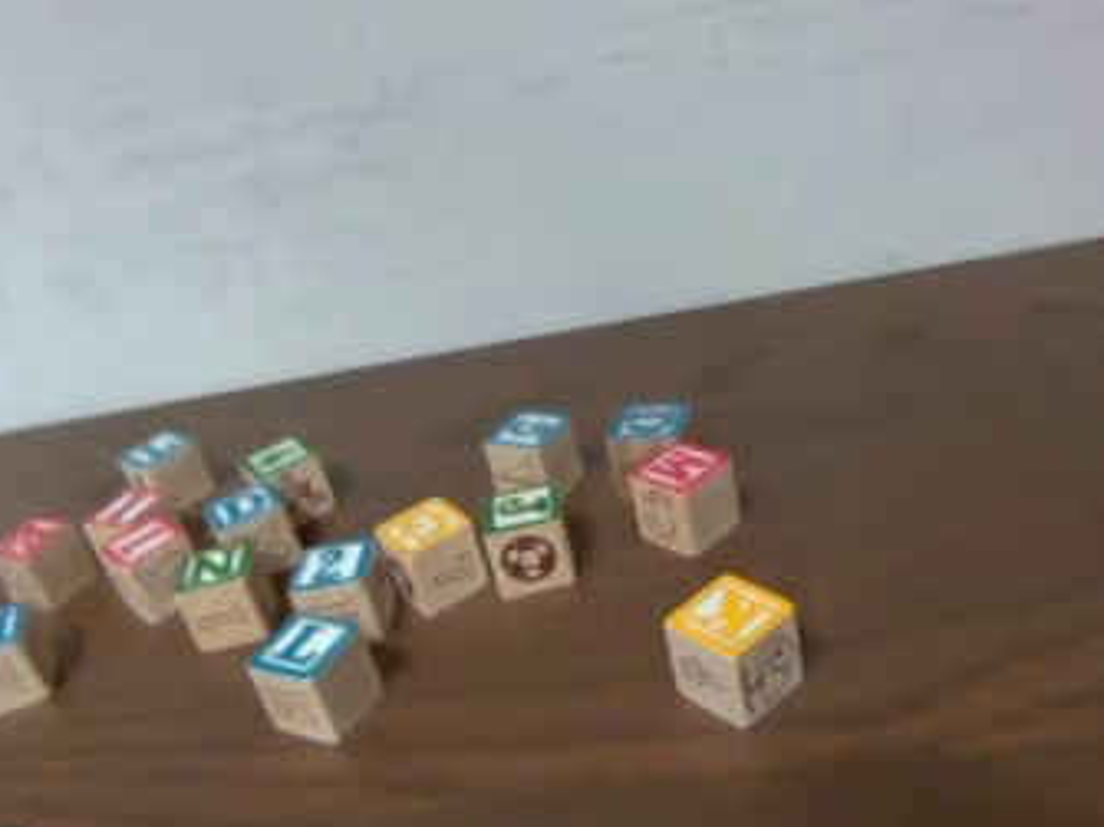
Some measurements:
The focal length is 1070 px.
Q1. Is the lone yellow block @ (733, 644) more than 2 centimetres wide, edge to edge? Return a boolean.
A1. true

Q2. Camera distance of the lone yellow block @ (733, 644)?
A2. It's roughly 31.5 centimetres from the lens.

